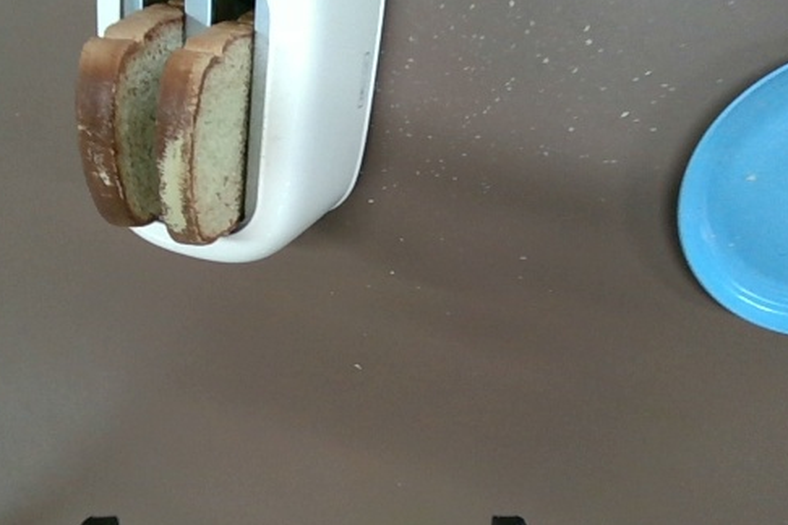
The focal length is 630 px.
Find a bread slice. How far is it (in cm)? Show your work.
Position in the image: (120, 62)
Endpoints: (108, 220), (136, 11)
Span in the image = √((136 − 108)² + (220 − 11)²) = 211 px
True span ≈ 10.6 cm
Distance = focal length × true span ÷ span in the image = 630 × 10.6 ÷ 211 = 31.6 cm
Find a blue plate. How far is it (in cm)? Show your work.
Position in the image: (769, 211)
Endpoints: (769, 75), (769, 328)
Span in the image = 328 − 75 = 253 px
True span ≈ 17.5 cm
Distance = focal length × true span ÷ span in the image = 630 × 17.5 ÷ 253 = 43.6 cm
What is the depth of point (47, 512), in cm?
80.6
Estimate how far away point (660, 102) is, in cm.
43.2
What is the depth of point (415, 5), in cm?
45.2
